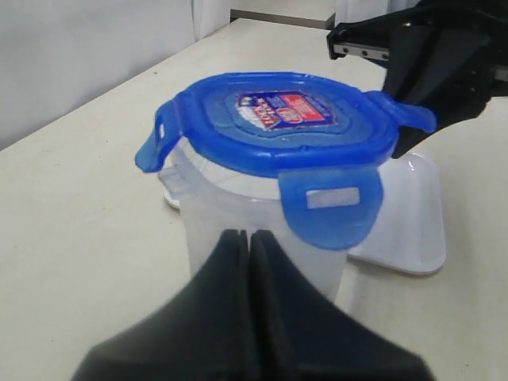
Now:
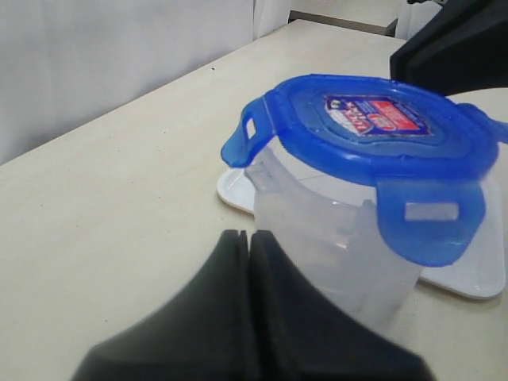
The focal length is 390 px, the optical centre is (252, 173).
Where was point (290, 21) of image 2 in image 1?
[232, 20]
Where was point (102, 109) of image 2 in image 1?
[38, 123]
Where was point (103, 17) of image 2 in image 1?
[29, 27]
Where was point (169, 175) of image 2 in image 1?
[113, 185]
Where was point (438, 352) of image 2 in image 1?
[388, 330]
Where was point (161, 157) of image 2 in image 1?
[104, 168]
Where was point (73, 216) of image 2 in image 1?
[10, 238]
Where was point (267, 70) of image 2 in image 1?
[210, 70]
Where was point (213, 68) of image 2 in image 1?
[155, 72]
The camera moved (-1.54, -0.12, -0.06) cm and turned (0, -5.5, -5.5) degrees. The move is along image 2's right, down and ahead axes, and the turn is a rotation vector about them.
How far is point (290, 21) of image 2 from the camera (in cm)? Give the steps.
In image 1: (232, 20)
Lens distortion: small
Corrected for the turn = (232, 20) rotated by (0, 5.5, 5.5) degrees = (284, 20)
Disparity in x = 284 - 290 = -6 px, too small to triangulate
Depth by eye ≈ 96.2 cm
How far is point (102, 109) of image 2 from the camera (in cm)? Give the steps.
In image 1: (38, 123)
Lens distortion: small
Corrected for the turn = (38, 123) rotated by (0, 5.5, 5.5) degrees = (90, 108)
Disparity in x = 90 - 102 = -12 px
Pixels from centre = 90 - 252 = -162 px
Depth = (focal length × move right - pixels from centre × move ahead) / disparity = (390 × (-1.54) - (-162) × (-0.06)) / (-12) = (-600.6 - 9.72) / (-12) = -610.32 / (-12) = 50.9 cm
